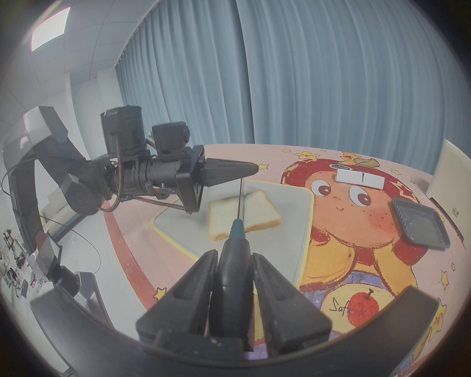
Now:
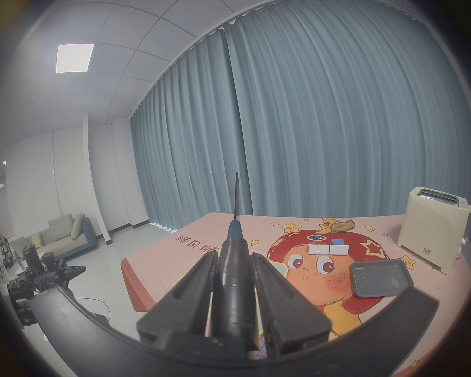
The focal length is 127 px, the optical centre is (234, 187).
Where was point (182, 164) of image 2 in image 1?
[175, 102]
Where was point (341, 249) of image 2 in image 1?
[376, 180]
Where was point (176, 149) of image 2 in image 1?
[167, 87]
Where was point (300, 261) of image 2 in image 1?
[328, 188]
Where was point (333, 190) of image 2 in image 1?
[347, 134]
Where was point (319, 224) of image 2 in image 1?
[339, 156]
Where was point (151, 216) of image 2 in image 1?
hidden
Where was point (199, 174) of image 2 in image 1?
[194, 111]
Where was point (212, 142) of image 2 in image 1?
[209, 72]
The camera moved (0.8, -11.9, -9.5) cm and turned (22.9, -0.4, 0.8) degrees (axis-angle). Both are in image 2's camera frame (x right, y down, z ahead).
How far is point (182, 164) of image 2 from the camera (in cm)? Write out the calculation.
In image 1: (175, 102)
Lens distortion: too large to triangulate
Estimated depth ≈ 166.7 cm
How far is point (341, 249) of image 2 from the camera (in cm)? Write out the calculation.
In image 1: (376, 180)
Lens distortion: too large to triangulate
Estimated depth ≈ 26.8 cm
